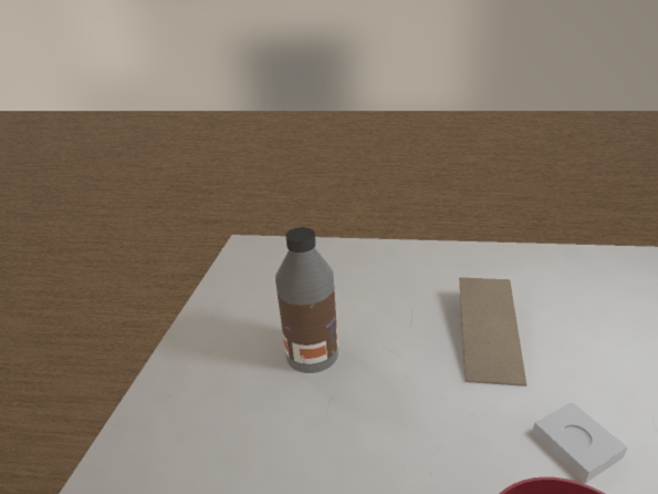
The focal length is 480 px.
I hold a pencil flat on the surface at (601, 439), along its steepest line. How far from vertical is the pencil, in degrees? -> 90°
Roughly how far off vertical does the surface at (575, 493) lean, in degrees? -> 1°
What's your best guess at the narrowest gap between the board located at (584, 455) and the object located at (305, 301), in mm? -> 222 millimeters
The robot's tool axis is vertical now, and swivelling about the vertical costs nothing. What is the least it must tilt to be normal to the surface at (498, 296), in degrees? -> 13°
